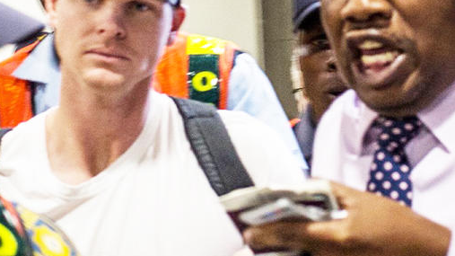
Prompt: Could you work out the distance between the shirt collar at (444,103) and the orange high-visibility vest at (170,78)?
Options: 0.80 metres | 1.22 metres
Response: 0.80 metres

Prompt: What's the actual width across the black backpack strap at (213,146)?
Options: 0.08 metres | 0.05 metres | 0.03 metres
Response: 0.05 metres

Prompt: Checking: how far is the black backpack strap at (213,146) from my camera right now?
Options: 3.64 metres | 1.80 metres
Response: 1.80 metres

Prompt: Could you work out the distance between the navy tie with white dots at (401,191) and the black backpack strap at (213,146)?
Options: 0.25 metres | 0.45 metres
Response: 0.45 metres

